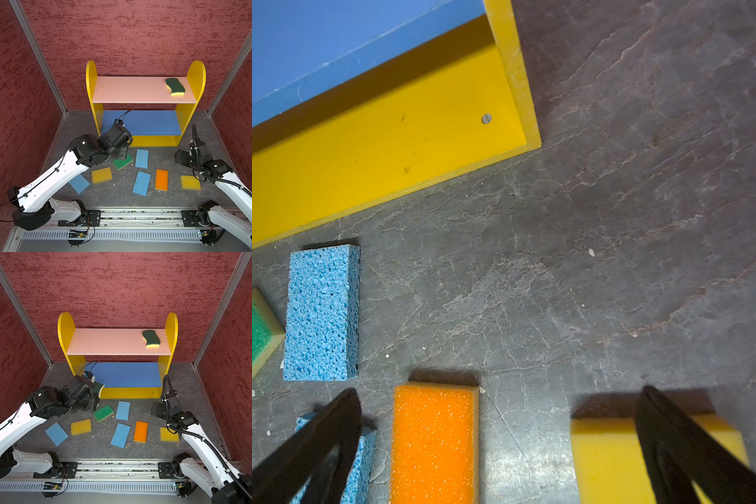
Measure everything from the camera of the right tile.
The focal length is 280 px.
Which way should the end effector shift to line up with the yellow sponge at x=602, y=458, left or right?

right

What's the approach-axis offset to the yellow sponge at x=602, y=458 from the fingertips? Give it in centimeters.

4

